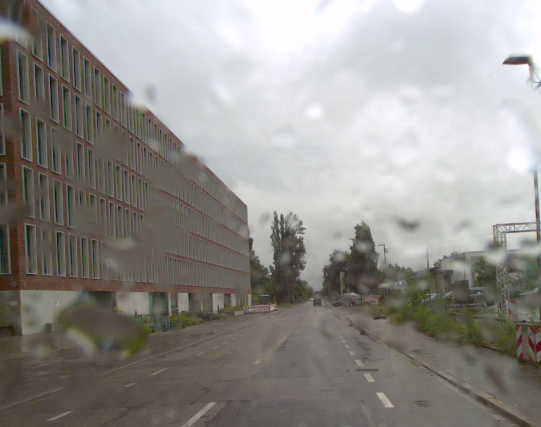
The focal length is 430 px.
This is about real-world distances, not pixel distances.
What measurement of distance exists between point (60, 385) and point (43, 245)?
2127 cm

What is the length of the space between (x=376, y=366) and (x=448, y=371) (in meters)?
1.72

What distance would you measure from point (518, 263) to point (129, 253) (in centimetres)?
6092

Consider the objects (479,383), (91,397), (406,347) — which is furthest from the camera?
(406,347)

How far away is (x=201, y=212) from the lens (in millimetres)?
60950

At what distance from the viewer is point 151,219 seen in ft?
146

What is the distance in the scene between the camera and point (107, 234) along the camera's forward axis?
36.0 metres

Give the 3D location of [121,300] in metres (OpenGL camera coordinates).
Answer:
(-12.37, -7.26, -36.59)

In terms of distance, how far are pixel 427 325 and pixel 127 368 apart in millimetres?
11477

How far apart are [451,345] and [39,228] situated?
25441mm

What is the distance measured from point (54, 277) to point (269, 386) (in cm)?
2547

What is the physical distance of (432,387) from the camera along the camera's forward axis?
6.91 metres

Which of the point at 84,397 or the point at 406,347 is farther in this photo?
the point at 406,347

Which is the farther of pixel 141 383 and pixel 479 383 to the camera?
pixel 141 383

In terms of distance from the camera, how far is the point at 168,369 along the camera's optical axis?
11.3m

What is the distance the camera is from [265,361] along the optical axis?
11.2 metres

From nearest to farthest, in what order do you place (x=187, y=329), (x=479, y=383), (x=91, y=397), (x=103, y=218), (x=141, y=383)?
(x=479, y=383) → (x=91, y=397) → (x=141, y=383) → (x=187, y=329) → (x=103, y=218)

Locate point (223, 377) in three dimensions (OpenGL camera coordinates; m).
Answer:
(-1.01, -3.53, -8.99)

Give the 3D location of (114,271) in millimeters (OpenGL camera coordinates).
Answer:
(-12647, -4852, -36368)

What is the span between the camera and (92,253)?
3394 centimetres

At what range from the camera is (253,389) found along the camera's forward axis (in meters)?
7.31

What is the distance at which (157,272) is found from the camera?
4427cm

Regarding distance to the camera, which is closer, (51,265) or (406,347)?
(406,347)
